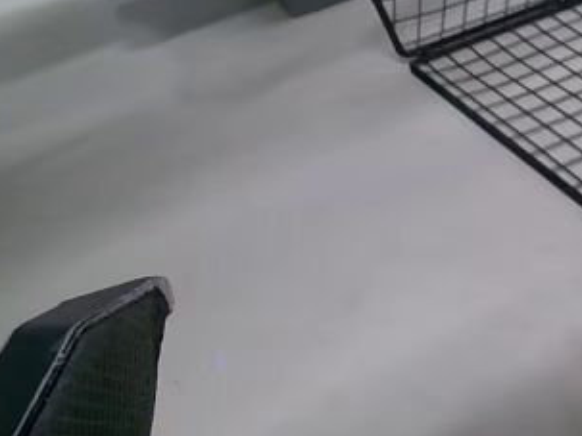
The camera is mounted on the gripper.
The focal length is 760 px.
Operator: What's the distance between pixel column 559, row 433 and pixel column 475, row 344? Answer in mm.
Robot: ~38 mm
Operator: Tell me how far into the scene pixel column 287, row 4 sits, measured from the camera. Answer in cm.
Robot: ~39.3 cm
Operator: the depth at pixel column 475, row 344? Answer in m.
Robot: ~0.218 m
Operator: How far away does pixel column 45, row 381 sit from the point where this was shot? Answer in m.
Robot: ~0.070 m
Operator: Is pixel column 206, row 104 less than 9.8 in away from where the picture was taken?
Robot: no
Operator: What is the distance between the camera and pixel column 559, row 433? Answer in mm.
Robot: ~189 mm
